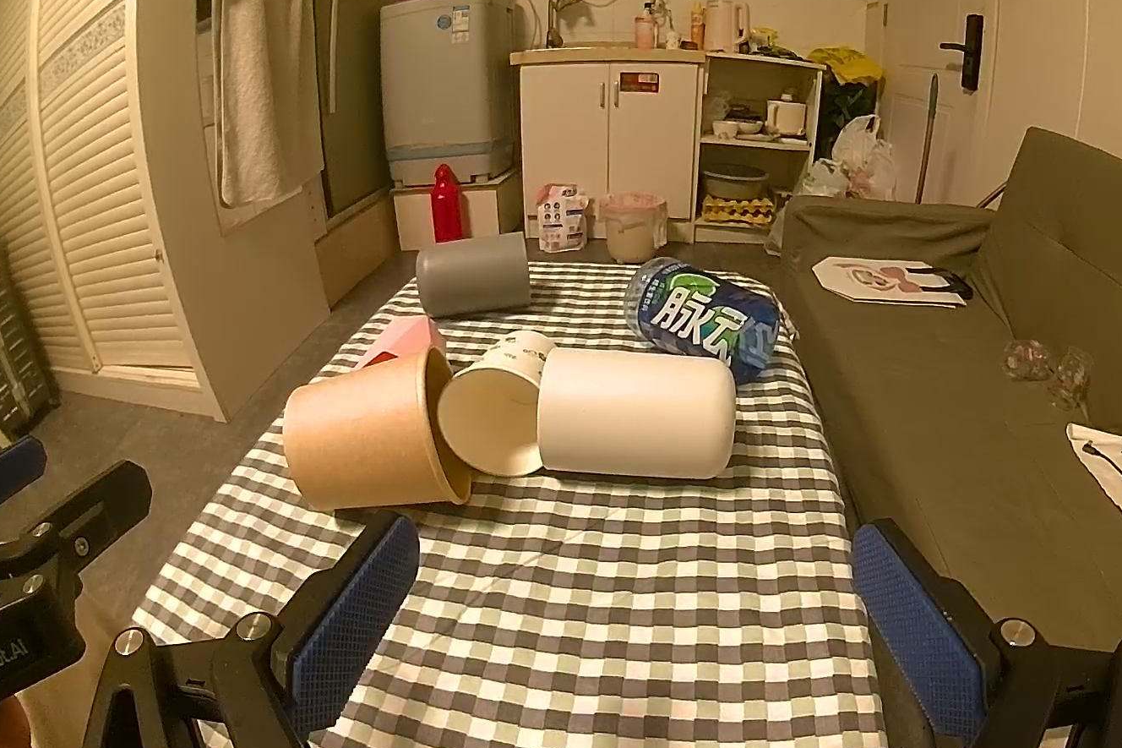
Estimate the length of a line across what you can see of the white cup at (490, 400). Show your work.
Physical span ≈ 5.2 cm
Endpoints: (441, 395), (537, 405)
Span in the image = √((537 - 441)² + (405 - 395)²) = 97 px
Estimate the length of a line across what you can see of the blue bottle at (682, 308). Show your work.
Physical span ≈ 11.8 cm
Endpoints: (629, 285), (772, 349)
Span in the image = √((772 - 629)² + (349 - 285)²) = 157 px
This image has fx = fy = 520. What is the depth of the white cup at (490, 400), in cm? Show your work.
Depth = focal length × physical span / span in the image = 520 × 5.2 / 97 = 27.9 cm
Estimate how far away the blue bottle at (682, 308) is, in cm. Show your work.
Depth = focal length × physical span / span in the image = 520 × 11.8 / 157 = 39.1 cm
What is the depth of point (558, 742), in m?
0.162
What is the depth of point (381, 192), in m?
1.839
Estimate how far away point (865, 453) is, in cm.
67.6
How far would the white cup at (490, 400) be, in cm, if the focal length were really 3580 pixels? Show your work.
Depth = focal length × physical span / span in the image = 3580 × 5.2 / 97 = 191.9 cm
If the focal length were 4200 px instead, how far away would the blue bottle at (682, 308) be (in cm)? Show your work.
Depth = focal length × physical span / span in the image = 4200 × 11.8 / 157 = 315.7 cm
